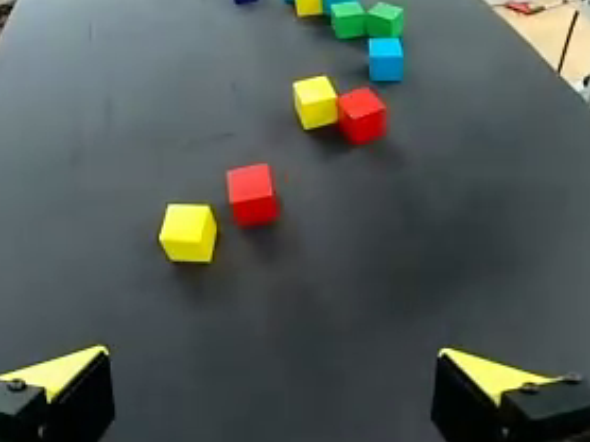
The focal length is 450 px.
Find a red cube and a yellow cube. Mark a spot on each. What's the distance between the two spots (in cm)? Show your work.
Red cube: pixel (253, 198), depth ≈ 31.0 cm
Yellow cube: pixel (192, 226), depth ≈ 30.2 cm
Difference in the image plane ≈ 4.6 cm
Depth difference = 31.0 - 30.2 = 0.8 cm
Distance = √(difference in the image plane² + depth difference²) = √(4.6² + 0.8²) = 4.7 cm
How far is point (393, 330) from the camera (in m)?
0.268
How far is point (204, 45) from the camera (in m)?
0.488
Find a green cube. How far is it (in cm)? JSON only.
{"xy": [385, 18], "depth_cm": 42.6}
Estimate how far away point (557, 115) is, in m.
0.359
